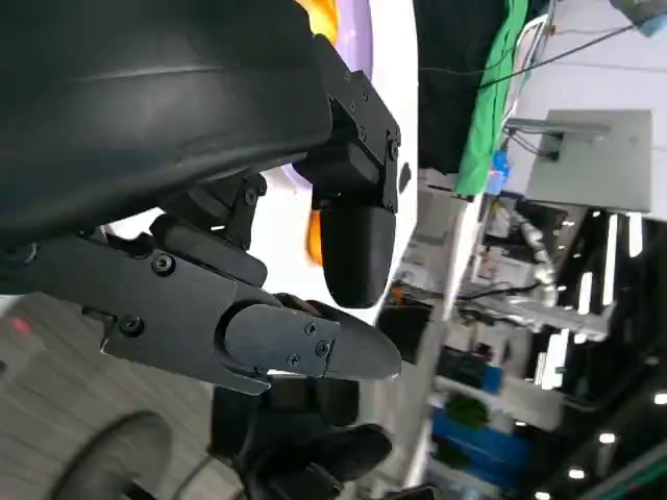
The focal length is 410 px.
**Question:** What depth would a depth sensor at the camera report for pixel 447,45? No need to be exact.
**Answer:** About 82 cm

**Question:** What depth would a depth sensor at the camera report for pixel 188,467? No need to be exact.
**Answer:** About 154 cm

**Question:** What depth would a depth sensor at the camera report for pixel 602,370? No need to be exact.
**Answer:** About 415 cm

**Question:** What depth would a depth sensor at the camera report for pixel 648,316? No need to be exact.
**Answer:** About 371 cm

